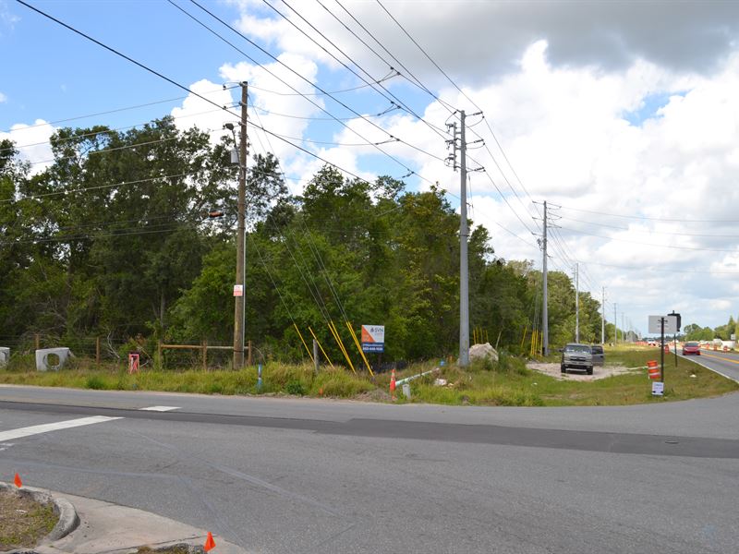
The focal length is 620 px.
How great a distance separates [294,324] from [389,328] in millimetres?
6469

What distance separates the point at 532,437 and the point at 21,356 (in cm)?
2845

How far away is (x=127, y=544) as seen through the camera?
559cm

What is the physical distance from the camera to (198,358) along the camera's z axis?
27406 millimetres

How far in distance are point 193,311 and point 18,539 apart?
2441 cm

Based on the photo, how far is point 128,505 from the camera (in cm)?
703

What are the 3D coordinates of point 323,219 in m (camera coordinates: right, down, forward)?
(-3.14, -3.96, 42.56)

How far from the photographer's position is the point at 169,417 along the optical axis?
13469 millimetres

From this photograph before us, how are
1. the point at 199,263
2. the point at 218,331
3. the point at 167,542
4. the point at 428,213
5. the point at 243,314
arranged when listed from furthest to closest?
the point at 428,213 > the point at 199,263 > the point at 218,331 > the point at 243,314 > the point at 167,542

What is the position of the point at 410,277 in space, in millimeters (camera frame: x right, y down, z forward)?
(2685, 30, 40531)

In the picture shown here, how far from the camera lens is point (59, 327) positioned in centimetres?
4056

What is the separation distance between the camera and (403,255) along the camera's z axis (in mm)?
42812

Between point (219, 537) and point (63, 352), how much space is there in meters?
27.2

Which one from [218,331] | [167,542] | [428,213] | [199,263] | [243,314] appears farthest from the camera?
[428,213]

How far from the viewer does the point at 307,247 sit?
98.7 feet

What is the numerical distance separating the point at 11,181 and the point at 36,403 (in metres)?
29.1

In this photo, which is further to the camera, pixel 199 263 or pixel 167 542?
pixel 199 263

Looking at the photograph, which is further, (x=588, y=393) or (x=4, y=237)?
(x=4, y=237)

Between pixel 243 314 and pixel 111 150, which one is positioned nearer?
pixel 243 314

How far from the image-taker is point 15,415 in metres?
13.7

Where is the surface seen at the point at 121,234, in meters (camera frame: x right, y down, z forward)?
(-14.69, -2.49, 36.75)

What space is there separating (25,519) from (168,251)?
102 feet

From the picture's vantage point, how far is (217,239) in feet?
127
